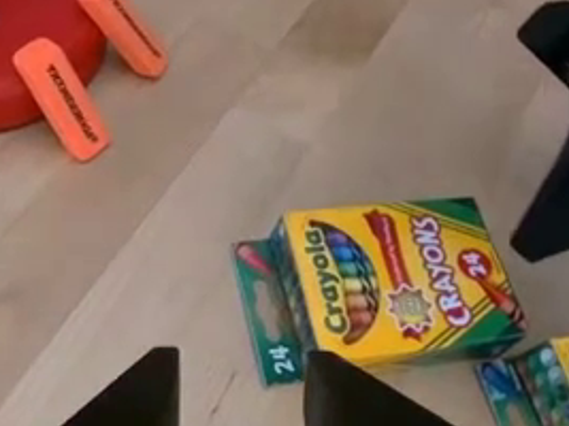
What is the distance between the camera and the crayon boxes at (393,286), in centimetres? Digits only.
30.8
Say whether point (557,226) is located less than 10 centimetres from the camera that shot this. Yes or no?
No
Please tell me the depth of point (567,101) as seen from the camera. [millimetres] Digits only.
443
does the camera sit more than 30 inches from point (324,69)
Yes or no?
No
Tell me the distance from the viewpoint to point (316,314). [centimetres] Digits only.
29.1
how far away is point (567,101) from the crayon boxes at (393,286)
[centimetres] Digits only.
20.4
